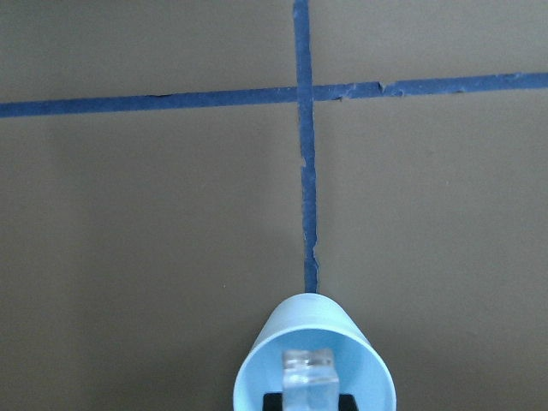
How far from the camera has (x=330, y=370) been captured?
0.511ft

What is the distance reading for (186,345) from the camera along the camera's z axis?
0.276m

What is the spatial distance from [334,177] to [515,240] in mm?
125

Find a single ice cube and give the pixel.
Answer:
(309, 375)

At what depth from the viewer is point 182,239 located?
269 mm

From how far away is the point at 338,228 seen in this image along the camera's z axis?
0.263 metres

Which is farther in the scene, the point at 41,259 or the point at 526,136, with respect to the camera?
the point at 41,259

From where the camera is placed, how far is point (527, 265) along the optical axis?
0.259 metres

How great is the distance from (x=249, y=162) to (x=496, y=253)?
0.173 meters

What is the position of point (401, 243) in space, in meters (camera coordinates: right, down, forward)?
(0.083, 0.026, 0.262)

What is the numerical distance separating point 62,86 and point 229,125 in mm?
115

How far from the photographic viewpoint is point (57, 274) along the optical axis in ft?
0.905

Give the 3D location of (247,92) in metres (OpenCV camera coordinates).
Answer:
(-0.018, -0.073, 0.258)

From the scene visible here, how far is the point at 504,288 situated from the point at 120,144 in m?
0.273

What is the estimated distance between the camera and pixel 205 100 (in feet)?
0.853

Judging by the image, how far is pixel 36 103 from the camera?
10.46 inches

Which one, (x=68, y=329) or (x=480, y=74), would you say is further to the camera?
(x=68, y=329)
